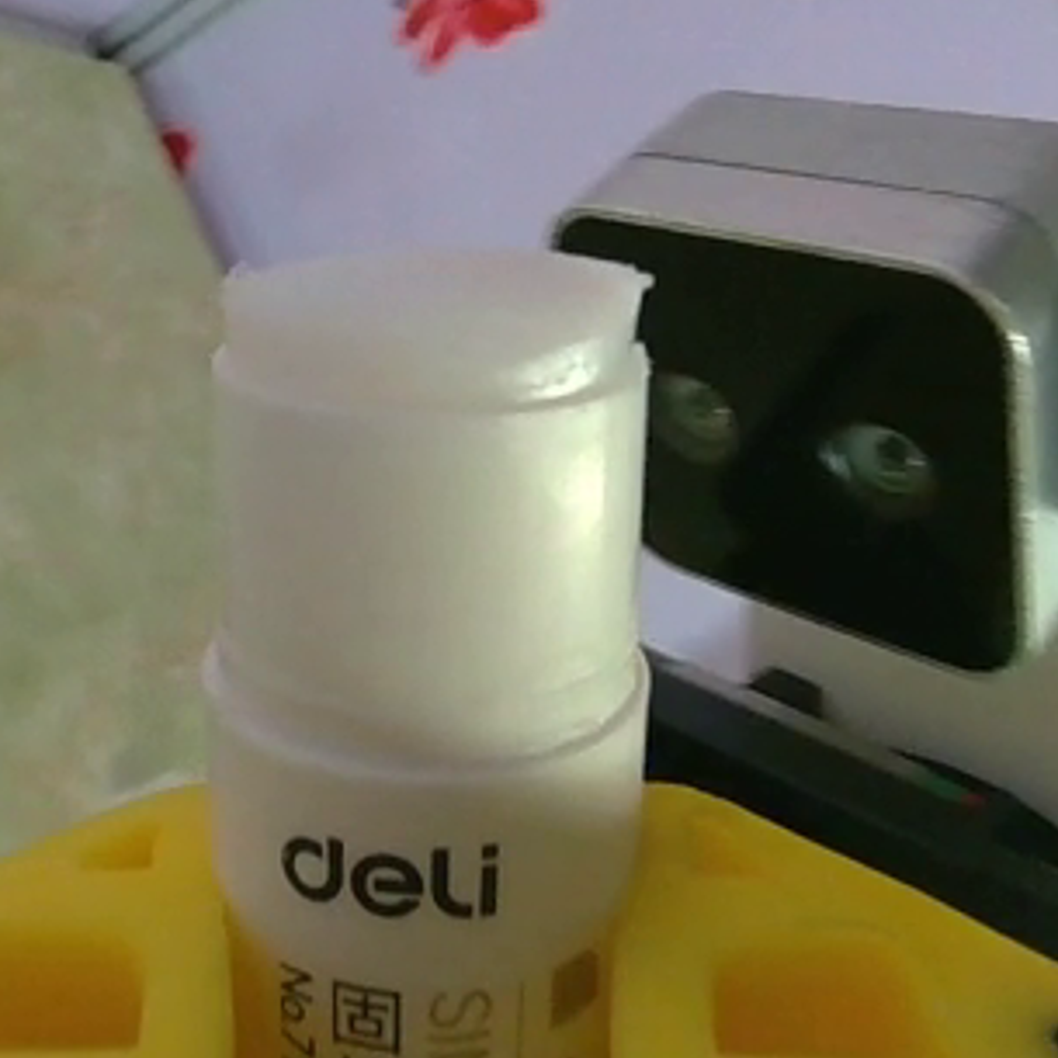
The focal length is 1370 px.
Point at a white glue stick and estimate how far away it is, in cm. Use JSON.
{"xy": [424, 667], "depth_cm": 6.3}
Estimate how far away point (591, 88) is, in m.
0.80
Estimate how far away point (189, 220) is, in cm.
83.9
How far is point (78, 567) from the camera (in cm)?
59.4
